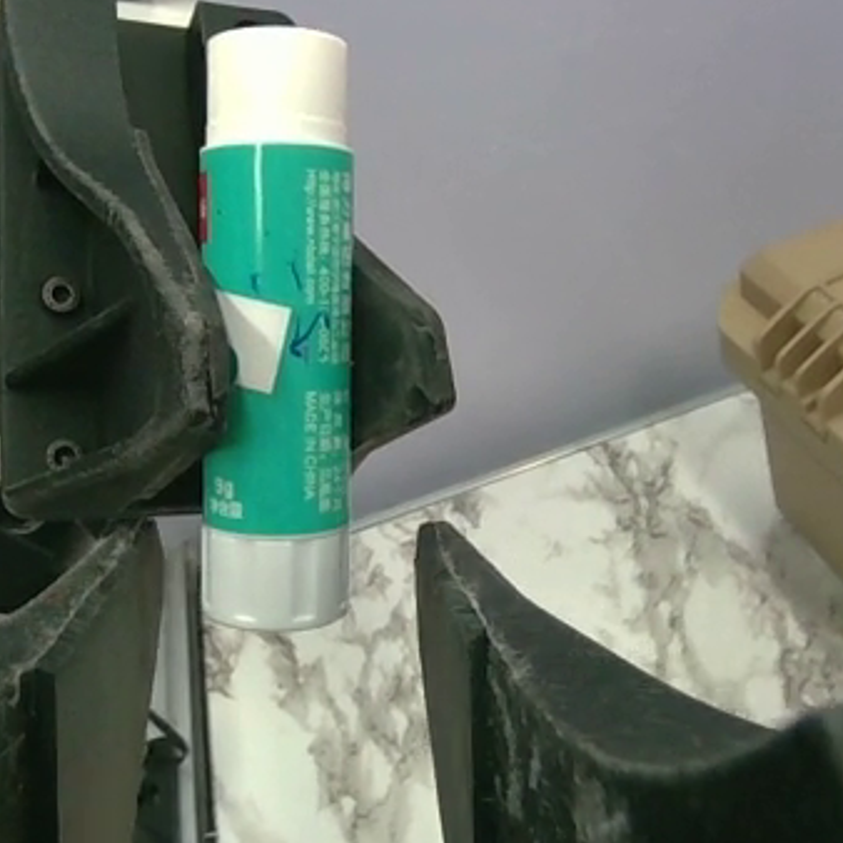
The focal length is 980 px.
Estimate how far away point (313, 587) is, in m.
0.12
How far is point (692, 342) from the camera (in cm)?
79.5
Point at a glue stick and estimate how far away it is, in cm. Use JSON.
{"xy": [275, 160], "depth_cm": 11.6}
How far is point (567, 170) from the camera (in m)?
0.69
